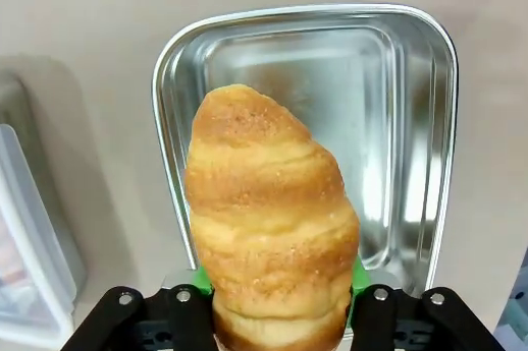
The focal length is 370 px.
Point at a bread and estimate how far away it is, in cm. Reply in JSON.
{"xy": [270, 222], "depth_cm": 9.3}
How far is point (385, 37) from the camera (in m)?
0.18
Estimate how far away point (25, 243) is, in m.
0.16
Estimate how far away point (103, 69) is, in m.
0.19
